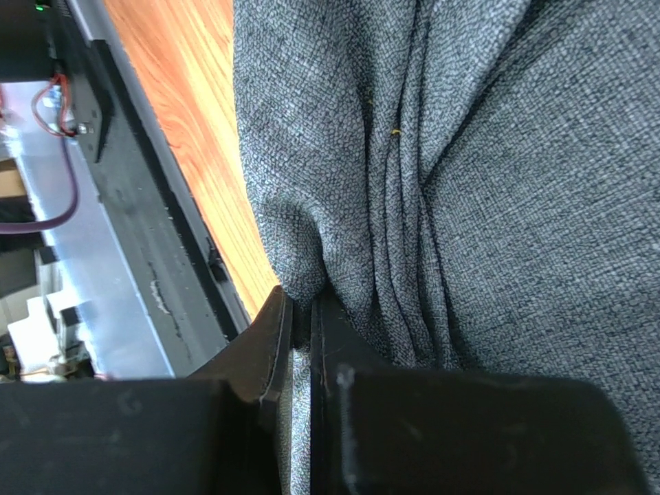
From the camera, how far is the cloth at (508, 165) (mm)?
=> 105
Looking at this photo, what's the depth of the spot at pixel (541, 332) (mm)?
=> 108
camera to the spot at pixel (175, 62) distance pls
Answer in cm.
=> 22
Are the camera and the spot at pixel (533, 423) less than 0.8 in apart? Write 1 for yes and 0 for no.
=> 0
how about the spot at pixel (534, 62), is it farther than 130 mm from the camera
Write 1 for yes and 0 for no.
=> 0
